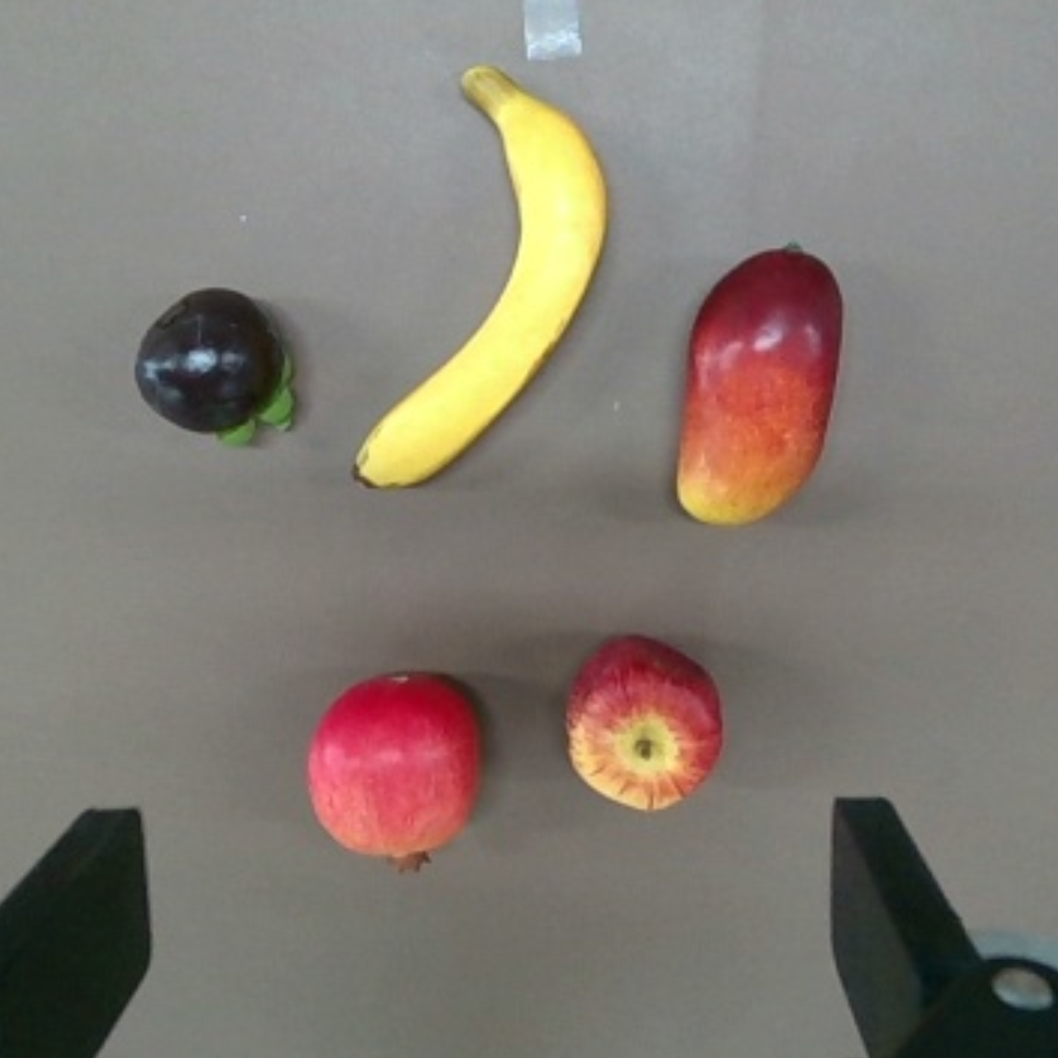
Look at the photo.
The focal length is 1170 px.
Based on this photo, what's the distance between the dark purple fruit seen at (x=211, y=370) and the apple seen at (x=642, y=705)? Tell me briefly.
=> Straight-line distance, the dark purple fruit seen at (x=211, y=370) to the apple seen at (x=642, y=705): 0.229 m.
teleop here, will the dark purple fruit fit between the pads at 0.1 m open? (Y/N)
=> Y
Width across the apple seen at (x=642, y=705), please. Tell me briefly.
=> Width-wise, the apple seen at (x=642, y=705) comes in at 0.065 m.
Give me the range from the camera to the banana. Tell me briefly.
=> From where the picture was taken, the banana is about 0.498 m away.
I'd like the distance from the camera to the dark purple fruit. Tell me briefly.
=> The camera sees the dark purple fruit at a depth of 0.484 m.
